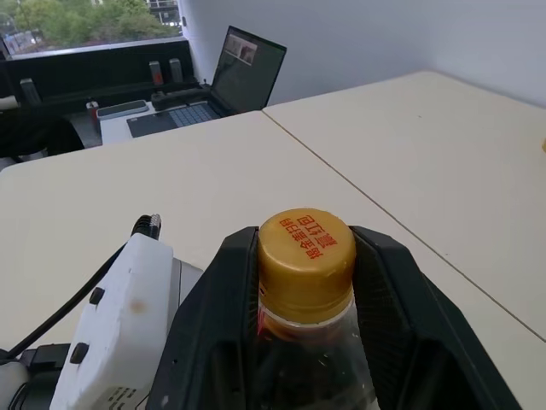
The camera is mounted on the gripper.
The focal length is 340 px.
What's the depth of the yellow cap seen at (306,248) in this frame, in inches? ~3.4 inches.
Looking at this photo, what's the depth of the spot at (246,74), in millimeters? ~874 millimeters.
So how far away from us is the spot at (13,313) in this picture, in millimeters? ~261 millimeters.
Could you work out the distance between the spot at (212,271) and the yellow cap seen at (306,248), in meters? ~0.026 meters.
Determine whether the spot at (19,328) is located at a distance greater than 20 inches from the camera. No.
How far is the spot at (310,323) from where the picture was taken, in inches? ~3.5 inches.
